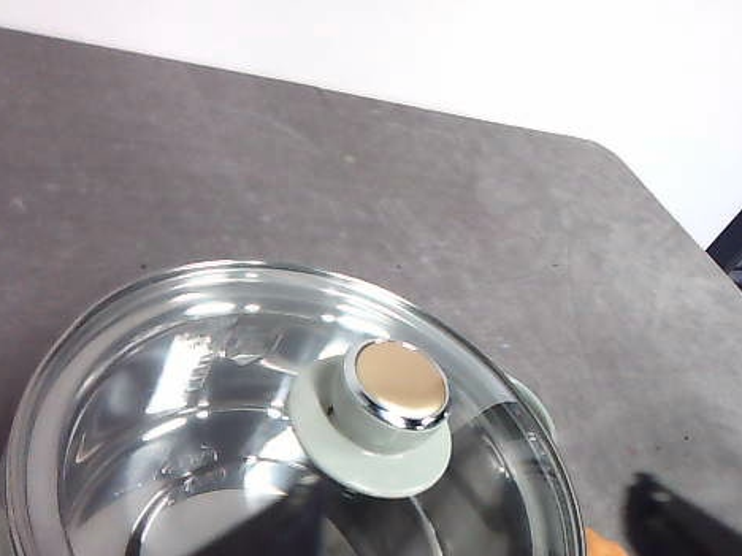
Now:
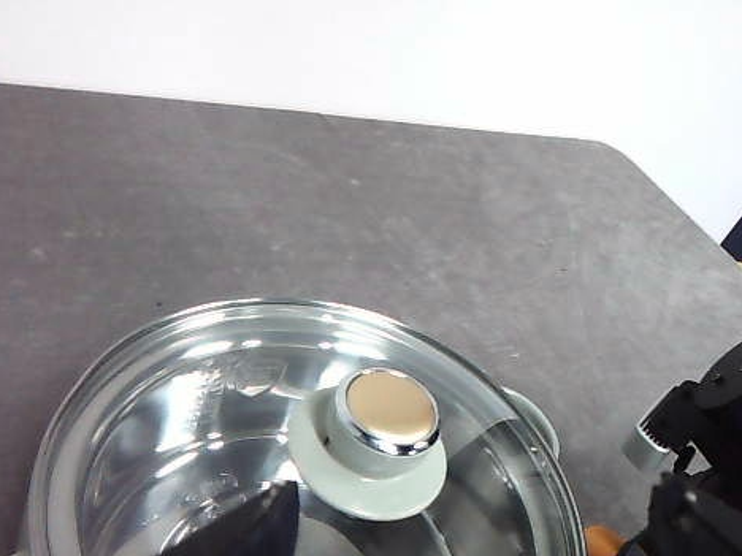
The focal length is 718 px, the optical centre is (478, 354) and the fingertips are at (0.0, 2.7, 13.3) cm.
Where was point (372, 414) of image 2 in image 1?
[382, 384]
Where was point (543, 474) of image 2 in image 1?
[541, 462]
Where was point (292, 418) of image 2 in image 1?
[291, 388]
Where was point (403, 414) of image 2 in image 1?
[413, 387]
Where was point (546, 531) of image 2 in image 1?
[542, 519]
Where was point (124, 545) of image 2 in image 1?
[100, 511]
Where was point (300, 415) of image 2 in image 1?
[302, 383]
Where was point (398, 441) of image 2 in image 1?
[407, 414]
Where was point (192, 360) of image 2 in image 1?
[190, 319]
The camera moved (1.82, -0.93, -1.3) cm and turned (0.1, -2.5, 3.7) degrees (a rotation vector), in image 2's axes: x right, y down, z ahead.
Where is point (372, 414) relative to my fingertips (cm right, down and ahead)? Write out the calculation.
Same point in image 1: (382, 384)
Lens distortion: small
With the camera's turn undone = (382, 384) rotated by (-0.1, 2.5, -3.7) degrees = (416, 390)
Shift in x = 416 - 372 = 44 px
Pixels from centre = 416 - 478 = -62 px
Depth = (focal length * move right - pixels from centre * move ahead) / shift = (718 * 1.82 - (-62) * (-1.3)) / 44 = (1306.76 - 80.6) / 44 = 1226.16 / 44 = 27.9 cm
Right of the camera = (x - centre x) * depth / focal length = (372 - 478) * 27.9 / 718 = -4.1 cm
Down from the camera = (y - centre y) * depth / focal length = (414 - 354) * 27.9 / 718 = 2.3 cm
From the fingertips = (right, down, depth) - fingertips = (-4.1, 2.3, 27.9) - (0.0, 2.7, 13.3) = (-4.1, -0.4, 14.6) cm
Would closing now pinch that exact spot? no
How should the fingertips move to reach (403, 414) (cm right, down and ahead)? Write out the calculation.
Same point in image 1: (413, 387)
Lens distortion: small
With the camera's turn undone = (413, 387) rotated by (-0.1, 2.5, -3.7) degrees = (447, 391)
Shift in x = 447 - 403 = 44 px
Pixels from centre = 447 - 478 = -31 px
Depth = (focal length * move right - pixels from centre * move ahead) / shift = (718 * 1.82 - (-31) * (-1.3)) / 44 = (1306.76 - 40.3) / 44 = 1266.46 / 44 = 28.8 cm
Right of the camera = (x - centre x) * depth / focal length = (403 - 478) * 28.8 / 718 = -3.0 cm
Down from the camera = (y - centre y) * depth / focal length = (414 - 354) * 28.8 / 718 = 2.4 cm
From the fingertips = (right, down, depth) - fingertips = (-3.0, 2.4, 28.8) - (0.0, 2.7, 13.3) = (-3.0, -0.3, 15.5) cm
Would closing now pinch that exact spot? no
